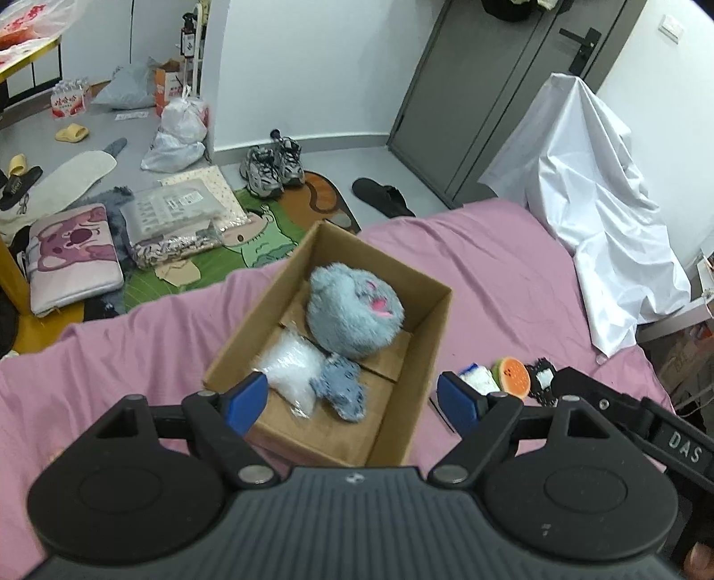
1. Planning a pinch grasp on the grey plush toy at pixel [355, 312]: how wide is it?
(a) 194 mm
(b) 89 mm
b
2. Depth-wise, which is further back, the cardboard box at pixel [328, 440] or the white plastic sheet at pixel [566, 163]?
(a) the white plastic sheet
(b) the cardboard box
a
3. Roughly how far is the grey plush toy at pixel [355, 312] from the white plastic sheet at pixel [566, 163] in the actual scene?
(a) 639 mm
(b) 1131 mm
a
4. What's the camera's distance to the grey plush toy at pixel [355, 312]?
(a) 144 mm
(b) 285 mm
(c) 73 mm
b
